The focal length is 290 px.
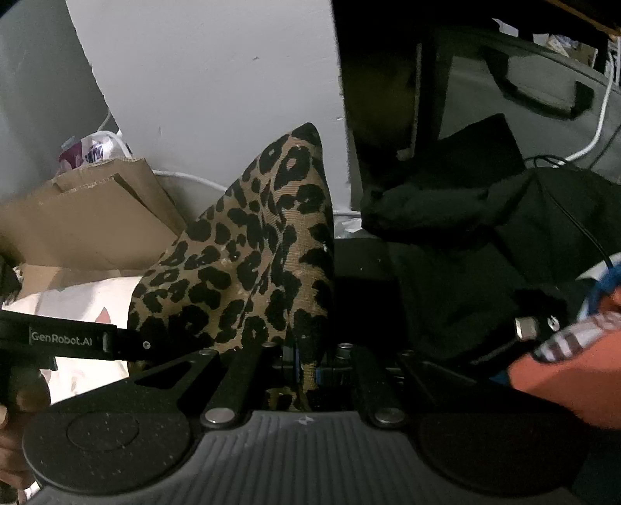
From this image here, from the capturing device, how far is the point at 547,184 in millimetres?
227

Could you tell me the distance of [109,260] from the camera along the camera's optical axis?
39.6 centimetres

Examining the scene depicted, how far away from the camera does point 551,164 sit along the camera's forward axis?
0.958 ft

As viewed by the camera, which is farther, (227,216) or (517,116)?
(517,116)

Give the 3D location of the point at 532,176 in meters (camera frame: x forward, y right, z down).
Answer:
(0.236, 0.236, -0.099)

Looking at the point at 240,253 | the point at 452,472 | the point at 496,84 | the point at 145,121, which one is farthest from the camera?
the point at 496,84

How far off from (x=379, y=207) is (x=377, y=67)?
0.310 m

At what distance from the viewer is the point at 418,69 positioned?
34.3 centimetres

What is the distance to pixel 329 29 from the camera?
16.4 centimetres

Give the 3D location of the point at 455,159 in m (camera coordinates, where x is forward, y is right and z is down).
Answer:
(0.333, 0.187, -0.144)

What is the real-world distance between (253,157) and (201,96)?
82mm

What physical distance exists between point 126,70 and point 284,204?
0.235 m

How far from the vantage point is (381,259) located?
30.8cm

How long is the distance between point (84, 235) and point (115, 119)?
0.219 metres

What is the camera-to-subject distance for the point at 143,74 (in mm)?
186

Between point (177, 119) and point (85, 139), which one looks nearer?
point (177, 119)

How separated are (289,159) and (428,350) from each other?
20.1cm

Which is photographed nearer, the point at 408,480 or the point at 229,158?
the point at 408,480

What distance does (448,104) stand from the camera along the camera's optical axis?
0.358 meters

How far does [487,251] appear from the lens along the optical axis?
25.6cm

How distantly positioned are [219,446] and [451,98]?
479 millimetres

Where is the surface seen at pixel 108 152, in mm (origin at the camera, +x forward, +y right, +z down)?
(303, -287, -161)

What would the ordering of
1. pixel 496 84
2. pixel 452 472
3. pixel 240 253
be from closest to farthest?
pixel 452 472
pixel 240 253
pixel 496 84
